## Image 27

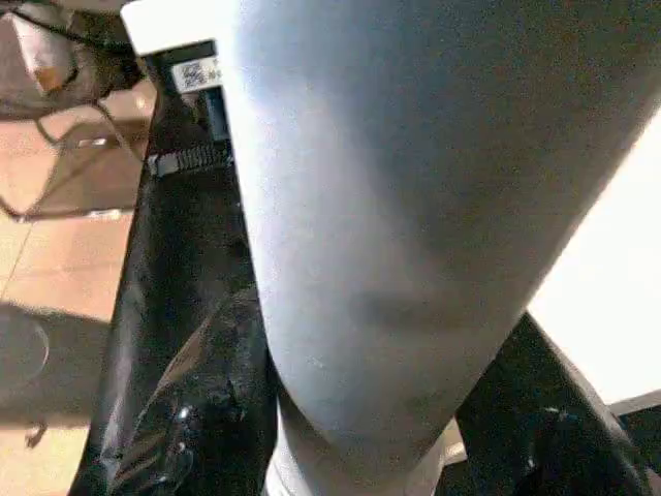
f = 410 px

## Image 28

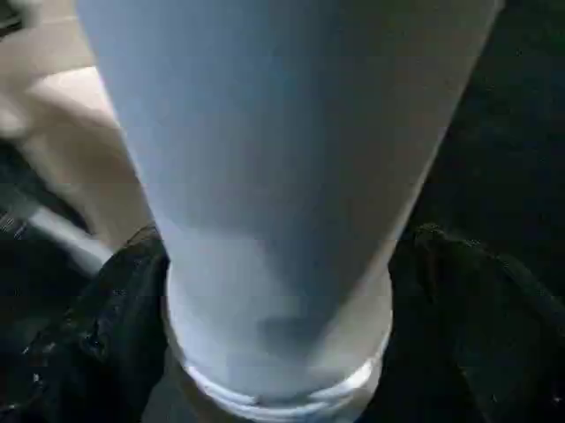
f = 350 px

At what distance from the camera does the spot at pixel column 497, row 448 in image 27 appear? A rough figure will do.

It's about 7 cm away.

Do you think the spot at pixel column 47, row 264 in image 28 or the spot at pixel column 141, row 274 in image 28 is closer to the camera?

It's the spot at pixel column 141, row 274 in image 28.

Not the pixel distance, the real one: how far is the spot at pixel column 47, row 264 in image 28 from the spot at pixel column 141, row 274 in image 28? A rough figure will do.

~12 cm

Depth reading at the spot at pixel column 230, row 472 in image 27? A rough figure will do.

Maybe 6 cm.

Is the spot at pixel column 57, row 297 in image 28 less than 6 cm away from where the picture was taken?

no

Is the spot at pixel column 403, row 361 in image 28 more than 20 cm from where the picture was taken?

no

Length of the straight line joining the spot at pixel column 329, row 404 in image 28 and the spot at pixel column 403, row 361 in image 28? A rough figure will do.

8 cm

